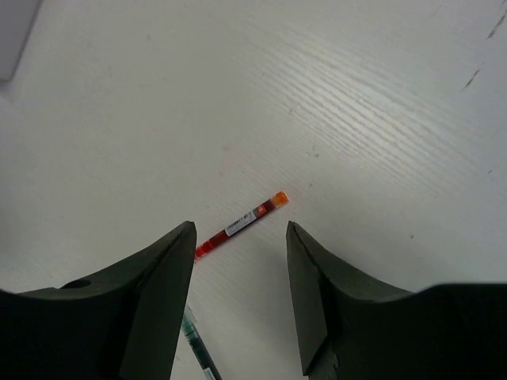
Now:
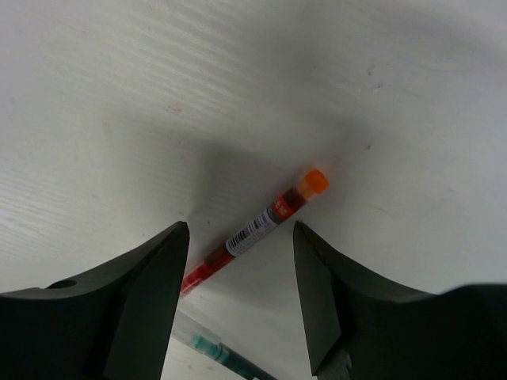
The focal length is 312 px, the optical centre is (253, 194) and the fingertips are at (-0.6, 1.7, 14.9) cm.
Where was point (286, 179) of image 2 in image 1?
[267, 194]
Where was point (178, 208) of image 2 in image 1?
[208, 202]
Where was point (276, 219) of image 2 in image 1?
[257, 215]
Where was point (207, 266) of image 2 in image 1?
[210, 242]
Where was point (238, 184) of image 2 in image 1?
[243, 194]
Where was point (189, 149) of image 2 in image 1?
[225, 170]
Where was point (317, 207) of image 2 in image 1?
[281, 212]
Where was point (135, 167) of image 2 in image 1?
[195, 175]
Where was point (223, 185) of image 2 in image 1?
[235, 193]
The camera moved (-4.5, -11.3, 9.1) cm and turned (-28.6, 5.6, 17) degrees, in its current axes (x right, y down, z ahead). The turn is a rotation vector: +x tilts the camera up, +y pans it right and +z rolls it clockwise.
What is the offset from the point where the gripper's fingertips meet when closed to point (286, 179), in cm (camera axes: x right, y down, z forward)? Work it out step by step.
Same point in image 1: (267, 194)
Lens distortion: small
With the camera's turn undone = (267, 194) rotated by (28.6, -5.6, -17) degrees = (210, 26)
Shift in y = 26 − 179 = -153 px
Pixels from centre = 26 − 194 = -168 px
Depth = (focal length × move down − pixels from centre × move ahead) / shift = (312 × (-11.3) − (-168) × 9.1) / (-153) = (-3525.6 − (-1528.8)) / (-153) = -1996.8 / (-153) = 13.1 cm
Right of the camera = (x − centre x) × depth / focal length = (286 − 253) × 13.1 / 312 = 1.4 cm
Down from the camera = (y − centre y) × depth / focal length = (179 − 194) × 13.1 / 312 = -0.6 cm
Offset = (right, down, depth) − fingertips = (1.4, -0.6, 13.1) − (-0.6, 1.7, 14.9) = (2.0, -2.3, -1.8) cm
Is that point where the fingertips would close? no
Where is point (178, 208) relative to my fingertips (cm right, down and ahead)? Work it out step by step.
Same point in image 1: (208, 202)
Lens distortion: small
With the camera's turn undone = (208, 202) rotated by (28.6, -5.6, -17) degrees = (149, 56)
Shift in y = 56 − 208 = -152 px
Pixels from centre = 56 − 194 = -138 px
Depth = (focal length × move down − pixels from centre × move ahead) / shift = (312 × (-11.3) − (-138) × 9.1) / (-152) = (-3525.6 − (-1255.8)) / (-152) = -2269.8 / (-152) = 14.9 cm
Right of the camera = (x − centre x) × depth / focal length = (178 − 253) × 14.9 / 312 = -3.6 cm
Down from the camera = (y − centre y) × depth / focal length = (208 − 194) × 14.9 / 312 = 0.7 cm
Offset = (right, down, depth) − fingertips = (-3.6, 0.7, 14.9) − (-0.6, 1.7, 14.9) = (-3.0, -1.0, 0.0) cm
Is that point where the fingertips would close? maybe
